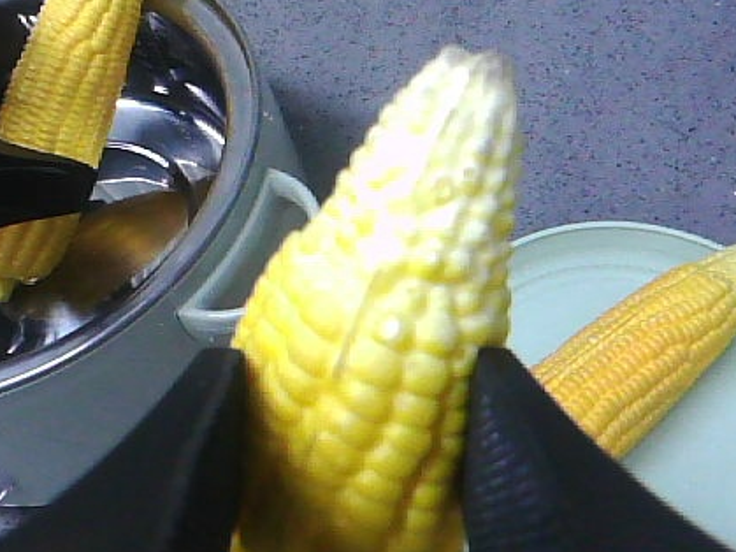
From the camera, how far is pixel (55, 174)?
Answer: roughly 35.6 cm
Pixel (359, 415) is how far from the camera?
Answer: roughly 11.5 cm
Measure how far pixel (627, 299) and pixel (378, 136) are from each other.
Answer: roughly 30.4 cm
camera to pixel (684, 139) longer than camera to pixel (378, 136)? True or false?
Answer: true
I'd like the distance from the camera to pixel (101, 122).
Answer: roughly 39.9 cm
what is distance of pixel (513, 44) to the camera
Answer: roughly 53.4 cm
